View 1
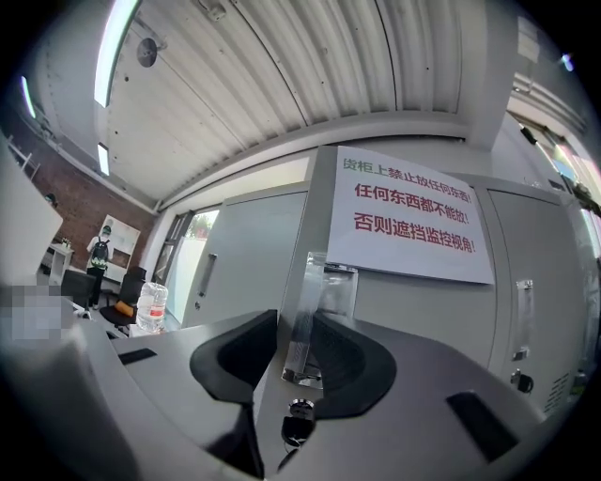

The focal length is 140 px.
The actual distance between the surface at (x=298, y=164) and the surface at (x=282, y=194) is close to thirty-eight inches.
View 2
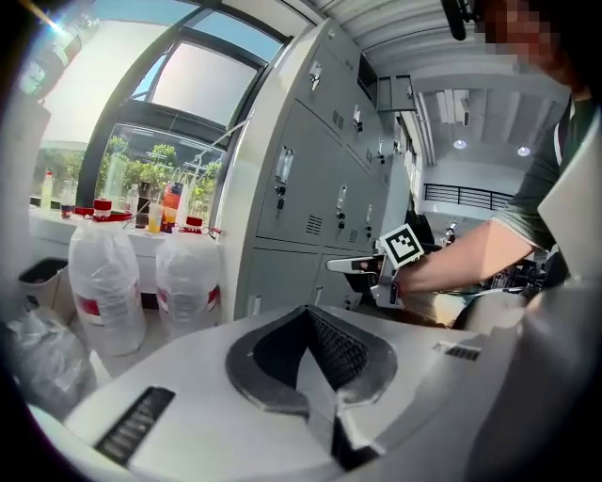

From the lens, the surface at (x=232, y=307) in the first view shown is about nine inches away.
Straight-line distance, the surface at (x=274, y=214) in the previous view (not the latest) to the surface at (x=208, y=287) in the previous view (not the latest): nine inches.
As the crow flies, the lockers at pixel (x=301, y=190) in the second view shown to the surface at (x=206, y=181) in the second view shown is thirty-one inches.
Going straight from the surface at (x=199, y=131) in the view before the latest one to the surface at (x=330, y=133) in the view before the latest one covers fifty-four inches.
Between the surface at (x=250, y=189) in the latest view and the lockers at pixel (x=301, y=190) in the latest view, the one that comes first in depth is the surface at (x=250, y=189) in the latest view.
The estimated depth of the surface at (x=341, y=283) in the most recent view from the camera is twenty-nine inches.
